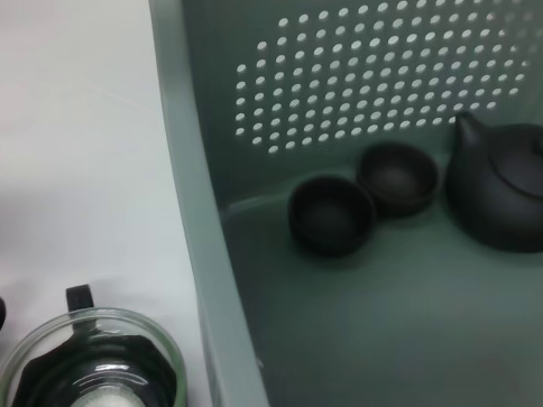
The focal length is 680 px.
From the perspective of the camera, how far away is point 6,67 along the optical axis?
1.490 ft

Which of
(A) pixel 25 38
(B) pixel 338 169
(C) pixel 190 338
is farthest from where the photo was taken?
(A) pixel 25 38

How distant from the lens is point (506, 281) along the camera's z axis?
0.375 meters

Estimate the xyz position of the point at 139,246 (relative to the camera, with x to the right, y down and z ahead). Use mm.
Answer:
(-72, 23, 377)

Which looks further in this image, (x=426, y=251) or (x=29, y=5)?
(x=29, y=5)

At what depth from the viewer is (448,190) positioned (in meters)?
0.386

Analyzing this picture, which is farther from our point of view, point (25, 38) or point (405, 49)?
point (25, 38)

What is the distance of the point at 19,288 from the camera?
357mm

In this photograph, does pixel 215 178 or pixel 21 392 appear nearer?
pixel 21 392

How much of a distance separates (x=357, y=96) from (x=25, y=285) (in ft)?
0.650

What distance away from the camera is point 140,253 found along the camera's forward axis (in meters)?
0.374

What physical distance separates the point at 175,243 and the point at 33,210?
81 mm

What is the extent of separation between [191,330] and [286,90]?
13.1 cm

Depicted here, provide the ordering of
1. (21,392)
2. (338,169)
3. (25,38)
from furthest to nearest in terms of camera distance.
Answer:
(25,38), (338,169), (21,392)

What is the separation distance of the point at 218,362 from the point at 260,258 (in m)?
0.204

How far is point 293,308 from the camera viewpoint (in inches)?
14.06

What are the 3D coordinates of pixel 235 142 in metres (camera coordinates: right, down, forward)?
(-0.019, -0.032, 0.357)

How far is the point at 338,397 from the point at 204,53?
17.4 centimetres

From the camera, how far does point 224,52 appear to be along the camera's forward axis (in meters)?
0.311

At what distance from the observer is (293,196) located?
0.372m

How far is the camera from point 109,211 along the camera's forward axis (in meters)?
0.390

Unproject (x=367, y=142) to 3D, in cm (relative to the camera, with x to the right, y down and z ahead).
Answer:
(5.6, -3.5, 39.2)

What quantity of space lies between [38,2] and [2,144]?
13.5 cm
